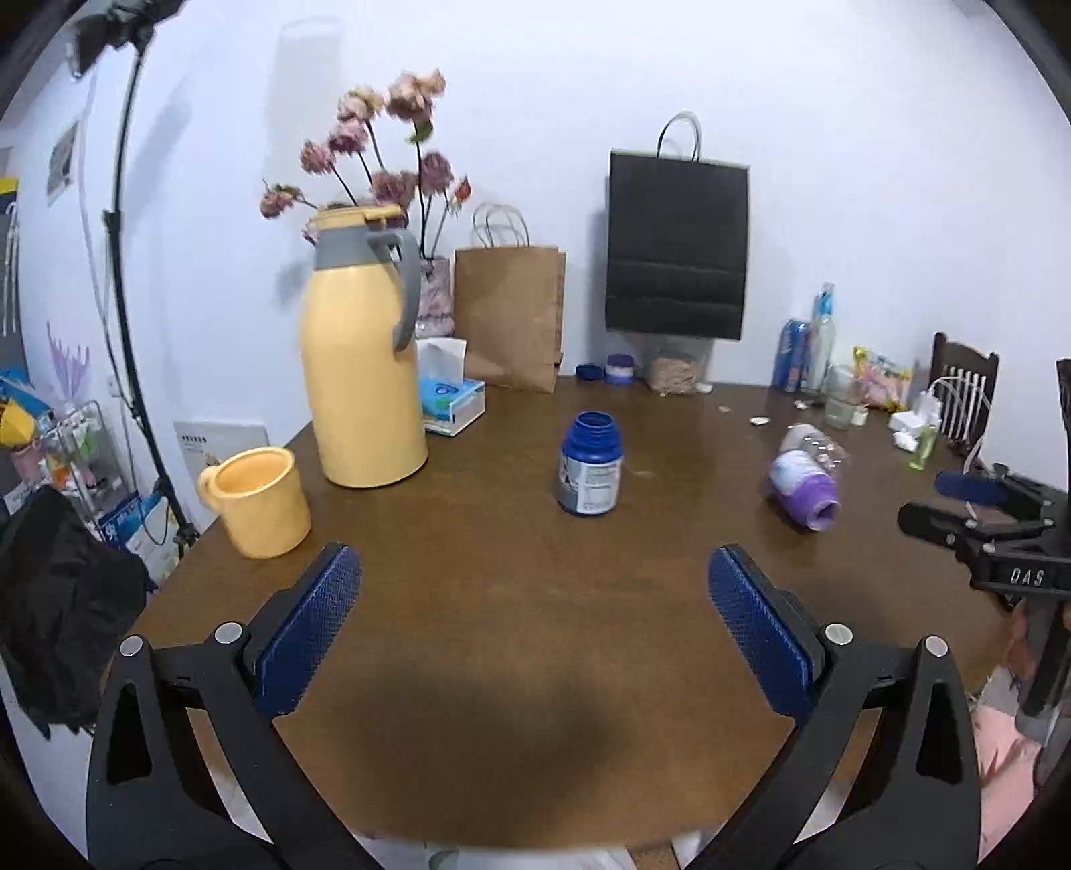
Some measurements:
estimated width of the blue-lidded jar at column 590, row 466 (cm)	6.4
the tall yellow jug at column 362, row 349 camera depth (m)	0.387
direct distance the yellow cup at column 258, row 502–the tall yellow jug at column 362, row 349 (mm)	183
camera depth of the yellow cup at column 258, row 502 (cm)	30.7
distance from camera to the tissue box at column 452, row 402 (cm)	56.0
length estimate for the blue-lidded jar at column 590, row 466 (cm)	10.8
